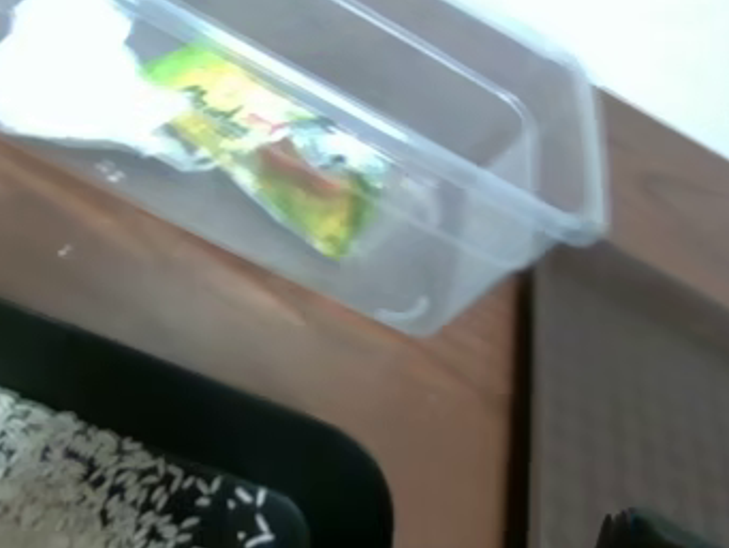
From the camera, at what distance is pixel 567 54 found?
0.339 meters

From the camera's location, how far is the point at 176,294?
10.71 inches

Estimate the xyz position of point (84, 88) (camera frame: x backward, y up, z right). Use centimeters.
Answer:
(-25.0, 6.9, -10.4)

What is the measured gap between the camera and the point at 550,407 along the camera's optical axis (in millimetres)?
338

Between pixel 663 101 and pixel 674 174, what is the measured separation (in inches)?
2.72

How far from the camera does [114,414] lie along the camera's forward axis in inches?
8.63

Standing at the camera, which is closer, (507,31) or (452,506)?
(452,506)

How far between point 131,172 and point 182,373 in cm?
10.6

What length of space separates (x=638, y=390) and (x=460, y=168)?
19.9cm

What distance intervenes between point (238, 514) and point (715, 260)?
405 millimetres

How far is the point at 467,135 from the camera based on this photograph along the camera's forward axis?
14.53 inches

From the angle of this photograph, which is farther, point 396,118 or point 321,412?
point 396,118

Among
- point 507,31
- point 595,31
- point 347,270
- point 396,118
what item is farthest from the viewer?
point 595,31

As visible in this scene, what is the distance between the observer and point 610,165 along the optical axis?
1.692 feet

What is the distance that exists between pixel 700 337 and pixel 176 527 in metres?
0.343

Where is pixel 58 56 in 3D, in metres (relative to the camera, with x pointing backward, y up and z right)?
(-0.240, 0.078, -0.110)

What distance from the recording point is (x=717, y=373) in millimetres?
423

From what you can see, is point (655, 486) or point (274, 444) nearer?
point (274, 444)

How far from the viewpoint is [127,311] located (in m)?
0.256

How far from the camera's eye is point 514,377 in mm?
340

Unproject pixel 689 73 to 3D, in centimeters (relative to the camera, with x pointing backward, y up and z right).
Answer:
(-56.8, 15.2, 24.4)

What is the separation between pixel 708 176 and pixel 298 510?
0.476 meters

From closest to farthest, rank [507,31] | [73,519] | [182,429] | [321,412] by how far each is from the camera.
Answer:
[73,519]
[182,429]
[321,412]
[507,31]
